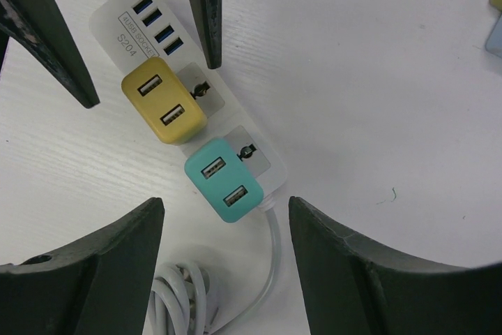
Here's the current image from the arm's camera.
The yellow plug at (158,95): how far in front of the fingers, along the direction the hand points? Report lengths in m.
I'd say 0.038m.
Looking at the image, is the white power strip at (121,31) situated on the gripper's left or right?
Left, I think.
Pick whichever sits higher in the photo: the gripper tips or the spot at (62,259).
In the photo, the gripper tips appear higher than the spot at (62,259).
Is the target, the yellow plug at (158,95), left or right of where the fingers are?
Left!
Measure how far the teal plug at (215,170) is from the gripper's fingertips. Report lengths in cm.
About 1.6cm.
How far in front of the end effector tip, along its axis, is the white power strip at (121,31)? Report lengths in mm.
About 102mm, forward only.
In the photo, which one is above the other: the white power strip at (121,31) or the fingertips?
The white power strip at (121,31) appears above the fingertips in the photo.
